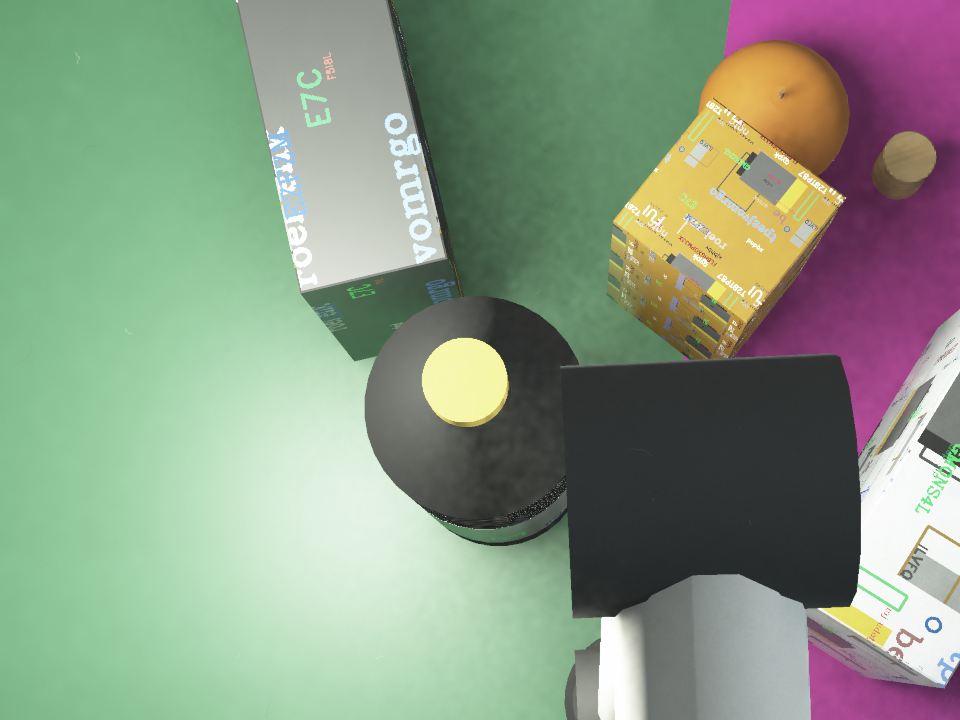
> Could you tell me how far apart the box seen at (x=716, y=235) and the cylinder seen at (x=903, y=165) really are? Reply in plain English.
About 18.8 cm.
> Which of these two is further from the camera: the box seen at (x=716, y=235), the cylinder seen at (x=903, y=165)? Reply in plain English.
The cylinder is farther.
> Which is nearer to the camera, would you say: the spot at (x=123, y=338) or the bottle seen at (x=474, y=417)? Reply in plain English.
The bottle seen at (x=474, y=417), I think.
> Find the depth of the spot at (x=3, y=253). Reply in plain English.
About 101.6 cm from the camera.
